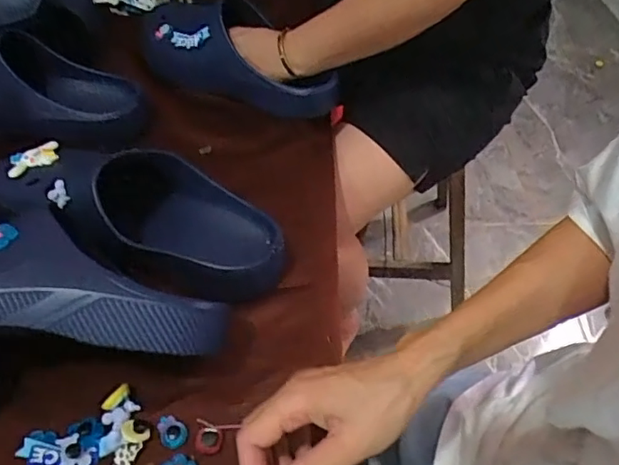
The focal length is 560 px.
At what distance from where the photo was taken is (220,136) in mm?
675

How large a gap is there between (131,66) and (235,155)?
8.27 inches

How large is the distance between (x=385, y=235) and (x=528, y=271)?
101.5 cm

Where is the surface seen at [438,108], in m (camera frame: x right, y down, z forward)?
(0.179, -0.171, 0.766)

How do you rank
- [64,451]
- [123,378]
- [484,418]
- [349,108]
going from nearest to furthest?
[64,451] → [123,378] → [484,418] → [349,108]

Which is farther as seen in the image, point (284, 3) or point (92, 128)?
point (284, 3)

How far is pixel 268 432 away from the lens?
0.35m

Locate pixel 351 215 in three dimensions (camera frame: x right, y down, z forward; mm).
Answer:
(55, -23, 719)

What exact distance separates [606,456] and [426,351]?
123 mm

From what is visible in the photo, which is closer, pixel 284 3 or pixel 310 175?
pixel 310 175

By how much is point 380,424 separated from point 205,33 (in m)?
0.54

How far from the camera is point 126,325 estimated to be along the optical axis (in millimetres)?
394

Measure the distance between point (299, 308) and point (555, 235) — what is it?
223 mm

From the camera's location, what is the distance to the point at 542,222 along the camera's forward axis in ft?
4.95

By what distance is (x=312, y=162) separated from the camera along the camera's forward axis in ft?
2.22

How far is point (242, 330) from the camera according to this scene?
490 mm

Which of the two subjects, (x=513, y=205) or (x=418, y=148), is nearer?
(x=418, y=148)

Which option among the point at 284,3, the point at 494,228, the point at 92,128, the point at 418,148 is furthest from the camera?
the point at 494,228

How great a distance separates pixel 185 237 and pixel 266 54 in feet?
0.95

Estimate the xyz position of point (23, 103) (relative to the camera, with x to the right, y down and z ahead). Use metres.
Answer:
(-0.320, -0.144, 0.633)

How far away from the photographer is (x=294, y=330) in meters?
0.49

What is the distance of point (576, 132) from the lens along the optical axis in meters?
1.68

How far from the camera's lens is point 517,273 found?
40.3 centimetres
